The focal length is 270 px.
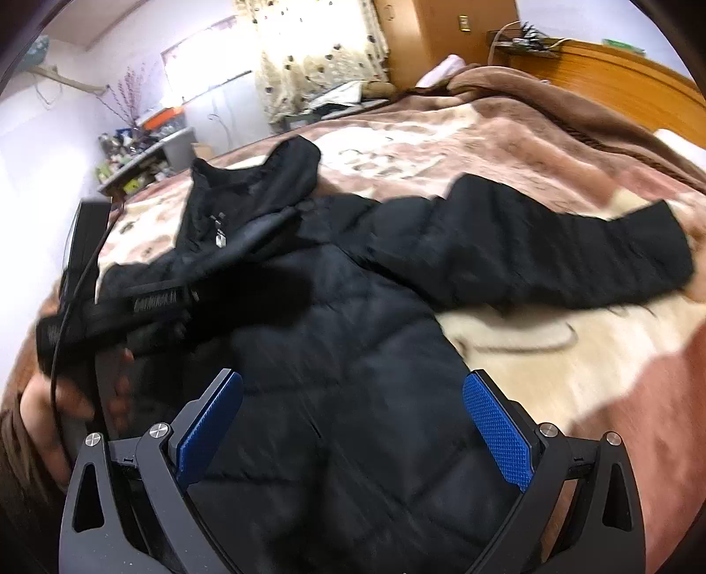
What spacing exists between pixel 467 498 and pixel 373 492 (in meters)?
0.055

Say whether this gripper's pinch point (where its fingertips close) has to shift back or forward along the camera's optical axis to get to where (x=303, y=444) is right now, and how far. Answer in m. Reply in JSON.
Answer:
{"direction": "forward", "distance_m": 0.030}

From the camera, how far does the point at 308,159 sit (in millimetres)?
370

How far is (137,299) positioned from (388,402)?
0.595 feet

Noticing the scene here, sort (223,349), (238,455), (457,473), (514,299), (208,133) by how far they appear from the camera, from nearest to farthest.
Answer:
(457,473)
(238,455)
(514,299)
(223,349)
(208,133)

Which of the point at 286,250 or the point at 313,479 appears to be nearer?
the point at 313,479

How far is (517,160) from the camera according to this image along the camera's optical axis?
0.409 meters

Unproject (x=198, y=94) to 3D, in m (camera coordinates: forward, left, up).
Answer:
(1.366, 1.151, 1.525)

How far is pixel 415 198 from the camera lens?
316mm

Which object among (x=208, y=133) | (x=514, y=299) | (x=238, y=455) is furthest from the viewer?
(x=208, y=133)

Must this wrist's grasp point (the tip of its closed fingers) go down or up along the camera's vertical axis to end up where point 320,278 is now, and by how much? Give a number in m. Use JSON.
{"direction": "up", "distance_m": 0.055}

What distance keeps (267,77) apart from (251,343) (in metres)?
1.882

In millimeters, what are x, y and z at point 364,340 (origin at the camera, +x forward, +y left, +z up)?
(213, -10, -35)

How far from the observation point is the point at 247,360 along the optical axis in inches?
8.66

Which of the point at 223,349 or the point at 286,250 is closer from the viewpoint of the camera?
the point at 223,349

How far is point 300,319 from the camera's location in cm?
24.1

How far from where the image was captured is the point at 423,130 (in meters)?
0.661

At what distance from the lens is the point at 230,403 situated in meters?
0.097

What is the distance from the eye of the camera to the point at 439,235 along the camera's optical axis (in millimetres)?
243

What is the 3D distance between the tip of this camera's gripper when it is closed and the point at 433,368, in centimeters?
7.8

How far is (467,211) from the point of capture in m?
0.243

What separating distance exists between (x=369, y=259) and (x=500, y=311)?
0.452 feet

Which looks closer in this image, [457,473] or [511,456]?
[511,456]

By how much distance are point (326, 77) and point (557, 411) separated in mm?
2090

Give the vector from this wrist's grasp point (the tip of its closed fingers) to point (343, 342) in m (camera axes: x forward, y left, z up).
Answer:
(0.086, 0.008, 0.000)

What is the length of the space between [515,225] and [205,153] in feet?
6.985

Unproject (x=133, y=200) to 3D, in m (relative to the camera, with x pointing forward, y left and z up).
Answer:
(0.892, 1.013, 0.447)
